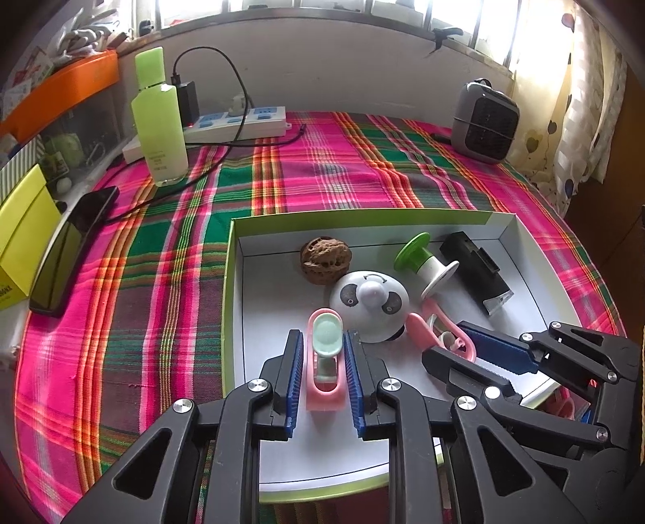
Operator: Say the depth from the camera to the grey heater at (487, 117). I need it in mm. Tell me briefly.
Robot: The camera is 262 mm from the grey heater at (487, 117).
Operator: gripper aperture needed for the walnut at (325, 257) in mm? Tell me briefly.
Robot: Probably around 30 mm.
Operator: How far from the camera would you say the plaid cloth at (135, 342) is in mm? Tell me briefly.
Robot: I'd estimate 122 mm.
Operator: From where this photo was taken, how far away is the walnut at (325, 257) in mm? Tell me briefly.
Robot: Its depth is about 139 mm.
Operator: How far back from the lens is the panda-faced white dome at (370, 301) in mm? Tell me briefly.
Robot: It's about 129 mm away.
